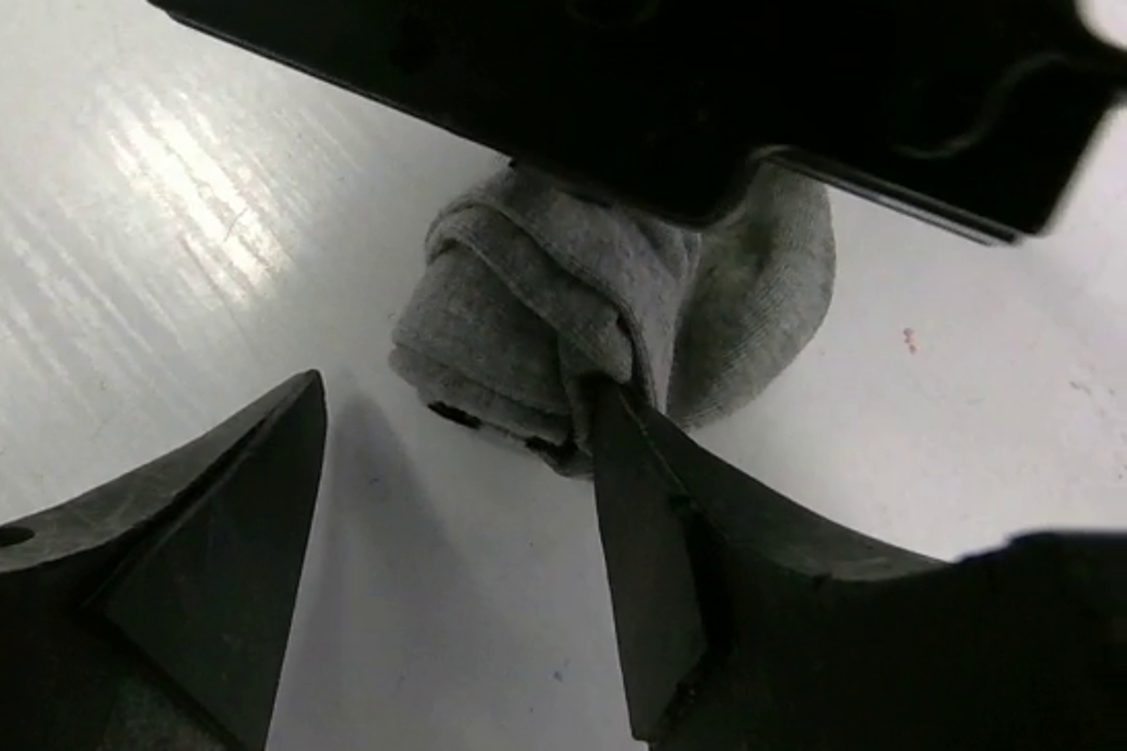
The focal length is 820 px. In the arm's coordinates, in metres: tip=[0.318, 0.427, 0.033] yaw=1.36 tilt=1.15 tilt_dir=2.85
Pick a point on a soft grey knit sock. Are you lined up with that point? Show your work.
Soft grey knit sock: pixel (552, 289)
Where the gripper would land, going straight down: (454, 395)
Gap right in the picture ~ 0.014 m
Gap up in the picture ~ 0.015 m
Picture right, in the arm's axes = (cos(yaw), sin(yaw)) = (cos(1.36), sin(1.36)) = (0.209, 0.978)
Picture up, in the arm's axes = (-sin(yaw), cos(yaw)) = (-0.978, 0.209)
Move = gap right * picture right + gap up * picture up = 0.014 * (0.209, 0.978) + 0.015 * (-0.978, 0.209) = (-0.012, 0.017) m
Target = tip + move = (0.318, 0.427) + (-0.012, 0.017) = (0.306, 0.444) m
Length of the move = sqrt((-0.012)**2 + 0.017**2) = 0.021 m
Lined up (within 0.02 m)? 0.021 >= 0.02, so no
